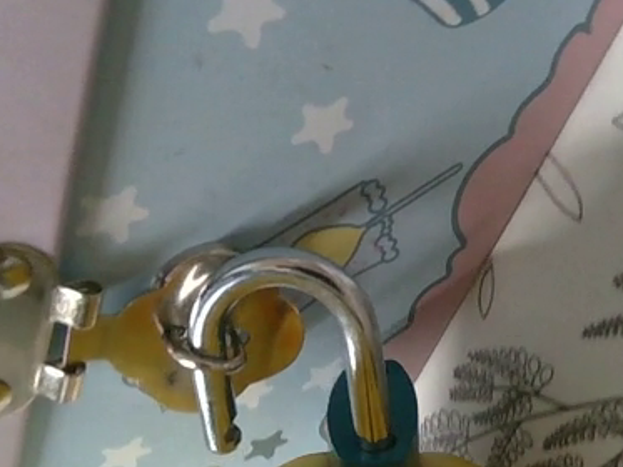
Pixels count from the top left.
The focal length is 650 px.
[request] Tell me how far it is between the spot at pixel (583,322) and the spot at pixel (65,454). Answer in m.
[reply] That's roughly 0.071 m.
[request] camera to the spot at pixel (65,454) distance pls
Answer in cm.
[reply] Estimated at 9.1 cm.
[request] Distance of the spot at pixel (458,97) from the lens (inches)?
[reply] 2.9 in, roughly.
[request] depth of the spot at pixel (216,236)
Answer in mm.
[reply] 74 mm, roughly.
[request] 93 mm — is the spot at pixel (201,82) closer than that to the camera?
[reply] Yep.
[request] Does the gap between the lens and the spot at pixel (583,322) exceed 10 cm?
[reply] Nope.
